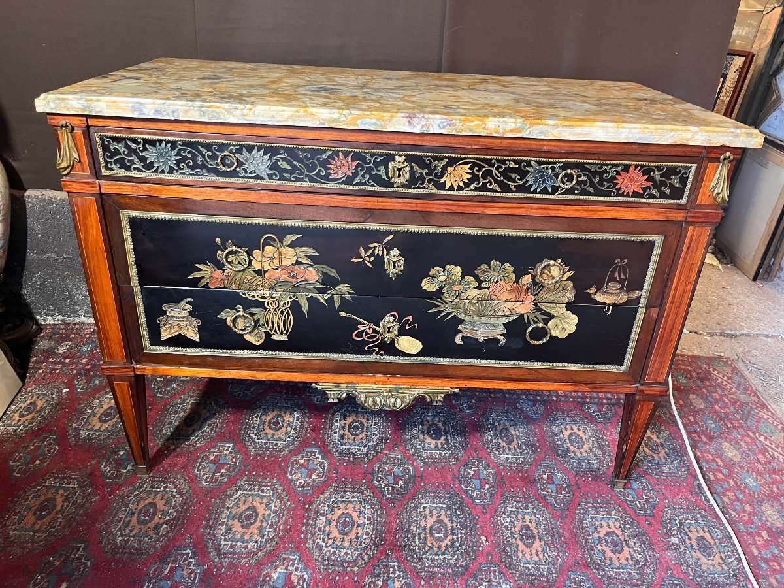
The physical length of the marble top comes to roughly 1.31 meters.
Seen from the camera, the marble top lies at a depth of 1.32 meters.
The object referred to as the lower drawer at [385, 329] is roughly 1.01 meters long.
